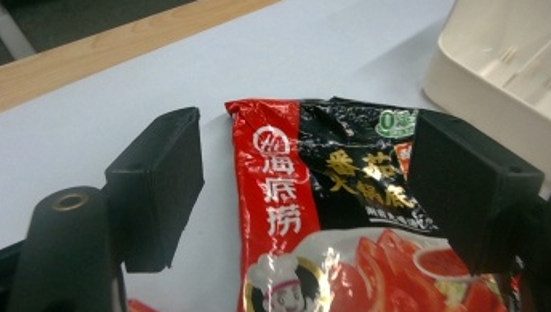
farther object (the red-and-black sauce packet near (329, 221) | the surface at (125, 108))	surface at (125, 108)
the surface at (90, 34) vs the surface at (407, 140) nearer camera	surface at (407, 140)
sensor-to-surface at (367, 244) distance (meters)	0.178
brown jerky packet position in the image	Not in this picture
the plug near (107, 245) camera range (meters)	Can't see any plug
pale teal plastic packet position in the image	No pale teal plastic packet visible
